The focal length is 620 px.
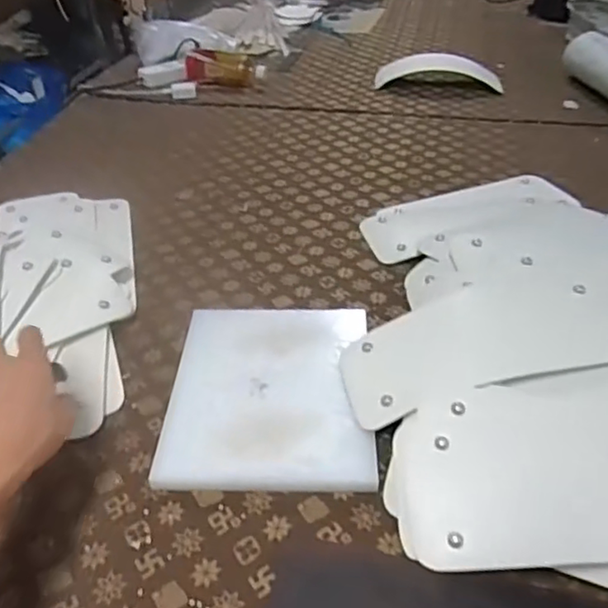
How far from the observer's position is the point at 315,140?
1.099 m

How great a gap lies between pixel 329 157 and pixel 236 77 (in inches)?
15.70

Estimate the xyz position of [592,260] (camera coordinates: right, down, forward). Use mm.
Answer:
(321, -48, 687)

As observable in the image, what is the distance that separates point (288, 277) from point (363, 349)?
189mm

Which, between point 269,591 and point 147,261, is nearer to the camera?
point 269,591

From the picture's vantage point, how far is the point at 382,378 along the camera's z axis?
595 mm

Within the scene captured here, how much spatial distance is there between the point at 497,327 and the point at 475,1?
148.9cm

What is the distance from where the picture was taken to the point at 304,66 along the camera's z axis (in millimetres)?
1423

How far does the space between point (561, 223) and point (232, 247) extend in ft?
1.414

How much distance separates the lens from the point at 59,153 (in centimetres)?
104.7

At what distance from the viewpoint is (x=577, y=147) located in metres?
1.032

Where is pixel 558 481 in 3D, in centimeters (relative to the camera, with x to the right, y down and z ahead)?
(20.1, 14.0, 48.7)

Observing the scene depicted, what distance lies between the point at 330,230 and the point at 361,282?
128 millimetres

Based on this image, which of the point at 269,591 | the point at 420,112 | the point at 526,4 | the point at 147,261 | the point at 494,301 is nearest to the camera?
the point at 269,591

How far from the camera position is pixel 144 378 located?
2.131 ft

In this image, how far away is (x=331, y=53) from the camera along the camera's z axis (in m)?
1.489

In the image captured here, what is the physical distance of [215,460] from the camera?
1.843 ft

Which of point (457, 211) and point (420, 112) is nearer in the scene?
point (457, 211)

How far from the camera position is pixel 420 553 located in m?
0.486

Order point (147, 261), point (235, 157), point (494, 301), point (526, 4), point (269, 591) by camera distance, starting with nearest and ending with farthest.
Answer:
point (269, 591) → point (494, 301) → point (147, 261) → point (235, 157) → point (526, 4)

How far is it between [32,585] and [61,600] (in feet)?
0.094

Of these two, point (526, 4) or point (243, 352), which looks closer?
point (243, 352)

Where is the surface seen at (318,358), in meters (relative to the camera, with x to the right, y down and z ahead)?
(0.015, 0.057, 0.646)
